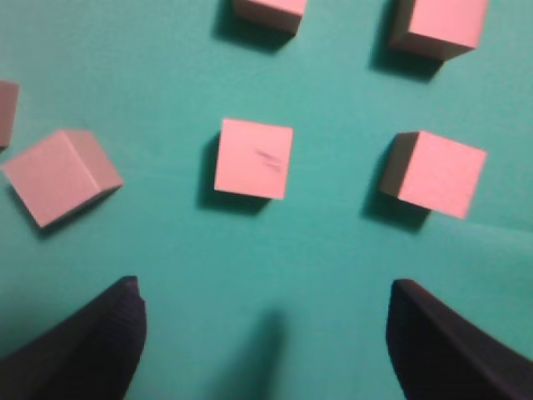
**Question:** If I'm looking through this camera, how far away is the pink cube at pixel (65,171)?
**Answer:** approximately 168 mm

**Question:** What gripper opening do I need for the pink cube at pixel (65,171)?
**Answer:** approximately 39 mm

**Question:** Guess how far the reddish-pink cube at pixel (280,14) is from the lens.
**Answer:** approximately 175 mm

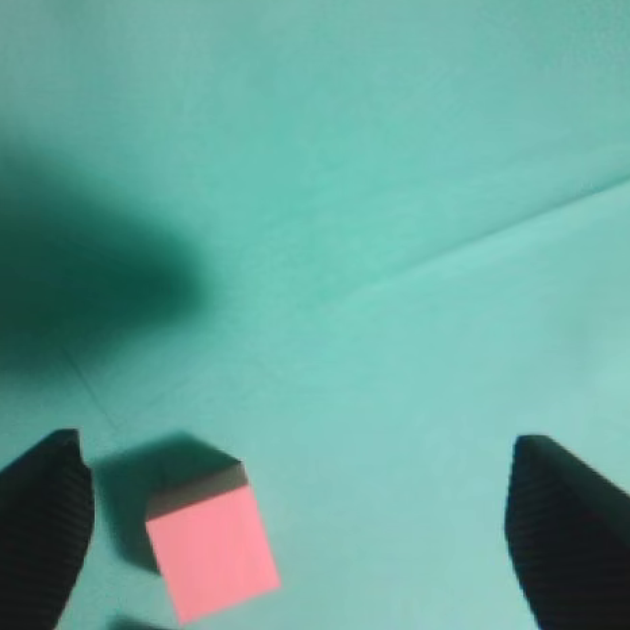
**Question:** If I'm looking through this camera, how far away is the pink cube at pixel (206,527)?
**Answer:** approximately 181 mm

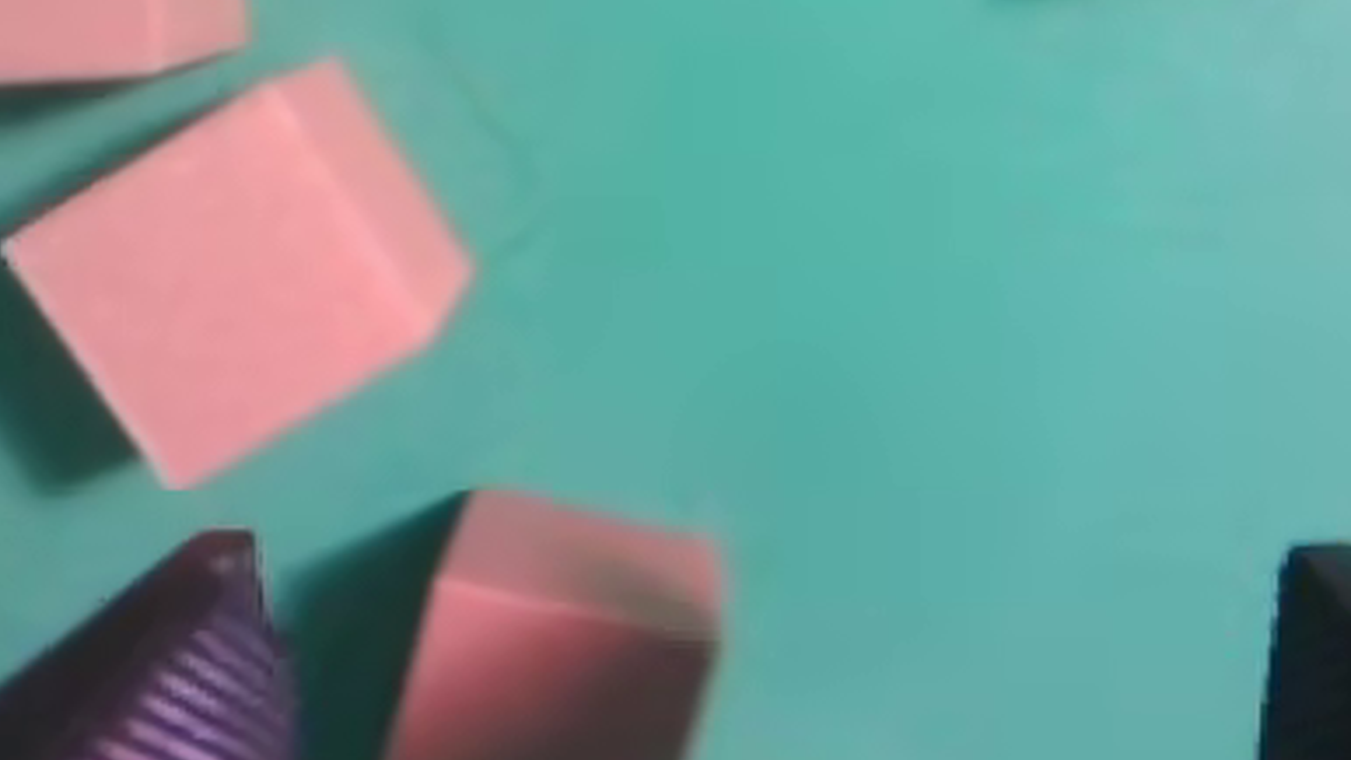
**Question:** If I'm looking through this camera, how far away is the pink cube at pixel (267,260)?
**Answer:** approximately 165 mm

